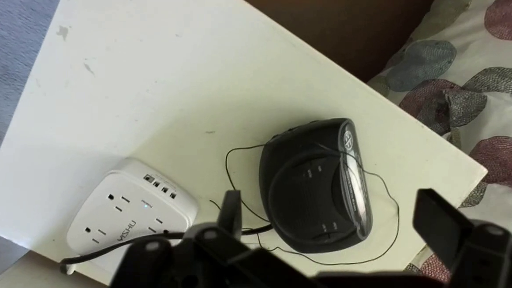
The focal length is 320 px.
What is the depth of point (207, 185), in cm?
35.3
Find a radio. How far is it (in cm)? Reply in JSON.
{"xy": [311, 193], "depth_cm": 30.3}
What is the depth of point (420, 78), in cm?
71.0
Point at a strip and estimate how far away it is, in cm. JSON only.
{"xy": [133, 207], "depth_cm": 31.5}
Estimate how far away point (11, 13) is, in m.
0.94
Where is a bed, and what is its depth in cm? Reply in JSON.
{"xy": [510, 150], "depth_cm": 54.6}
